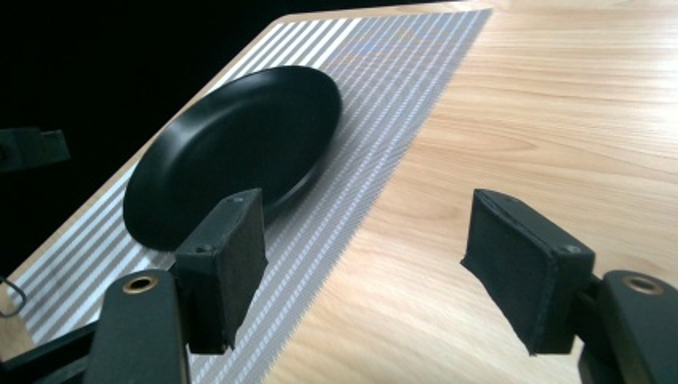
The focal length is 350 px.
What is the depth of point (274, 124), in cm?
32.7
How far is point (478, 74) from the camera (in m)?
0.277
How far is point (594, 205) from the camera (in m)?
0.182
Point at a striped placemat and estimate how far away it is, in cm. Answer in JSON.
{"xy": [389, 58], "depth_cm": 33.9}
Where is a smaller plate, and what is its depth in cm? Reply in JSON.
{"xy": [245, 141], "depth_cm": 33.0}
